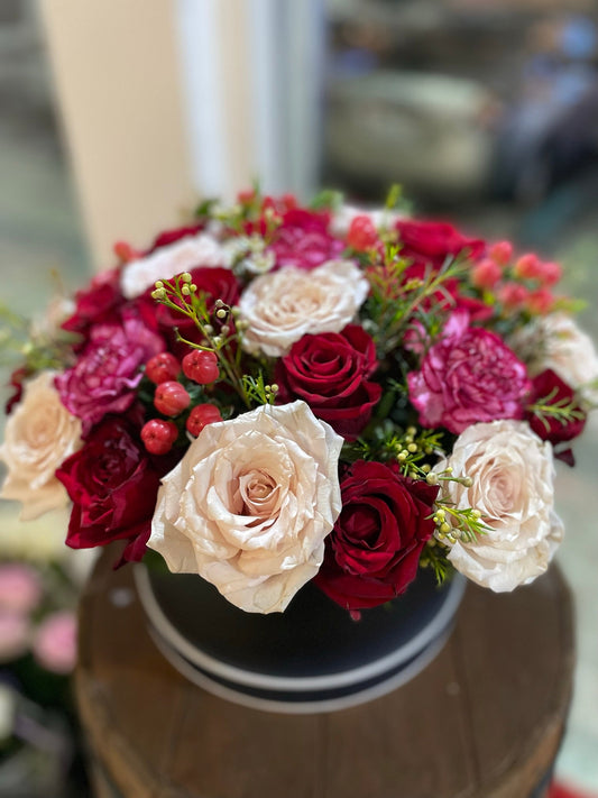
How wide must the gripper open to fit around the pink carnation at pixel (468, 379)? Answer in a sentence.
It's about 59 millimeters across.
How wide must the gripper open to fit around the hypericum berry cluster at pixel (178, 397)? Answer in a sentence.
It's about 42 millimeters across.
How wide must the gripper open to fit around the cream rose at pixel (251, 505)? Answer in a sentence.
It's about 91 millimeters across.
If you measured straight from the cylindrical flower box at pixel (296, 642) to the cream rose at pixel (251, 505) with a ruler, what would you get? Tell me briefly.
107 millimeters or so.
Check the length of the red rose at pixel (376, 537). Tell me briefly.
Maybe 67 millimeters.
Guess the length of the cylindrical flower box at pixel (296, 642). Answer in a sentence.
I'd put the cylindrical flower box at pixel (296, 642) at 159 millimeters.
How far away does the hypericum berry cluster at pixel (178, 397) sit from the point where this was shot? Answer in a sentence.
It's about 502 millimeters away.
